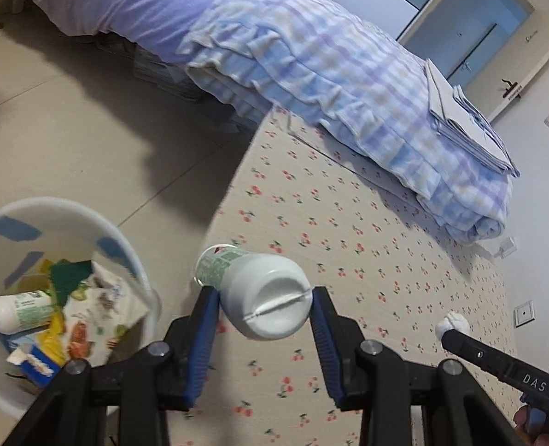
How far does the surface at (x=213, y=126) lie from the point of view of this shot, in cm? Tell me briefly.
About 83.0cm.
So how far away from us is the surface at (x=320, y=169) in this picture, in cm? Tell me briefly.
Roughly 39.7cm from the viewpoint.
Estimate the distance from the camera to the surface at (x=488, y=351). I need it in cm. Tell me briefly.
Maybe 15.6cm.
I'd like the distance from the camera to the surface at (x=309, y=63). I need it in cm. Tell me briefly.
It's 40.7cm away.
I'm wondering how far the surface at (x=400, y=262) is from the surface at (x=309, y=63). I need it in cm. Tell me briefly.
34.1cm
what depth is the surface at (x=366, y=206) at
I need it in cm. Tell me briefly.
Estimated at 40.8cm.
